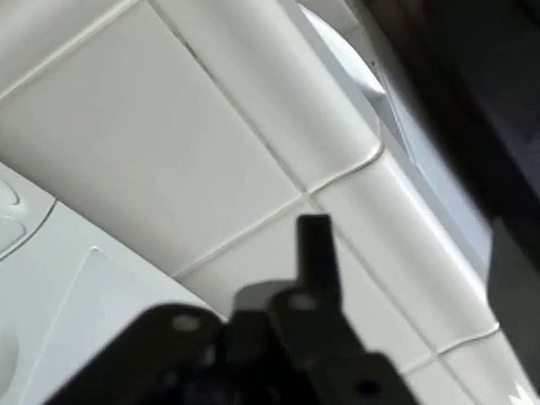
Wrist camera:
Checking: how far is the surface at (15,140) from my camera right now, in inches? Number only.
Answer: 17.9
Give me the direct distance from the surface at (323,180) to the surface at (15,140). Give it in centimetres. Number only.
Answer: 18.2
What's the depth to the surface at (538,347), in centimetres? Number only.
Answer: 14.4
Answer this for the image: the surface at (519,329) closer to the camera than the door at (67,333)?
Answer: yes
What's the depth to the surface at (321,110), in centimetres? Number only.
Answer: 44.3
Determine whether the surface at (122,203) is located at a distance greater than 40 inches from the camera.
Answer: no
